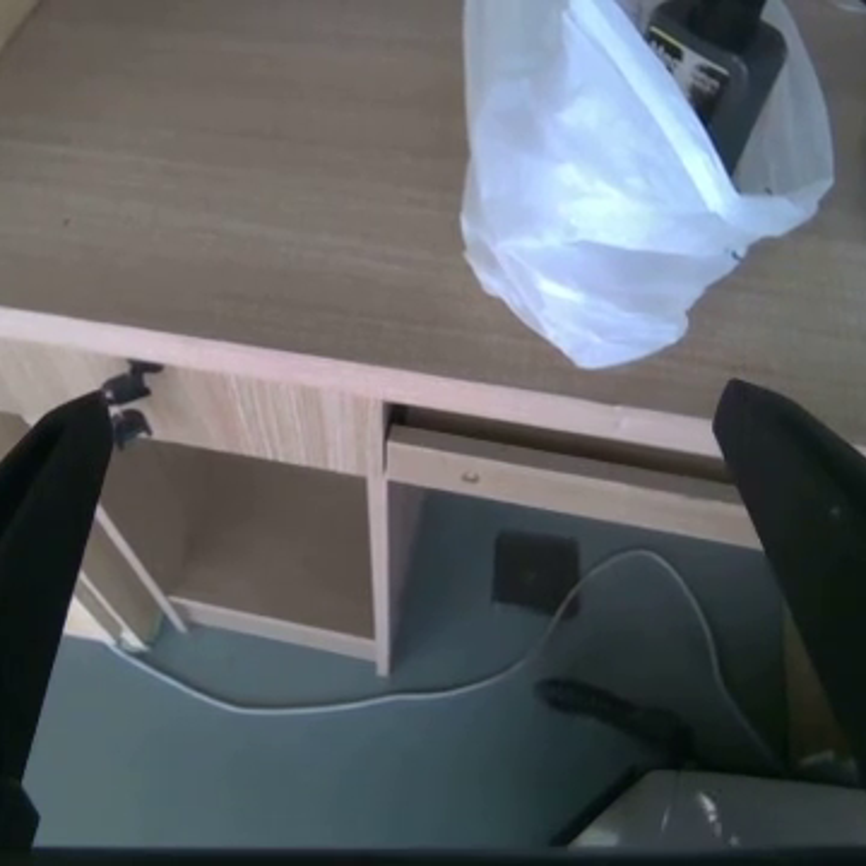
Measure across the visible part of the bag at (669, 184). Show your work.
Actual size ≈ 17.5 cm
Endpoints: (467, 184), (831, 184)
Size in the image = 831 - 467 = 364 px
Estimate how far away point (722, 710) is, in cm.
98.4
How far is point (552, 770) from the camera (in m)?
0.959
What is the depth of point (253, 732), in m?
0.999
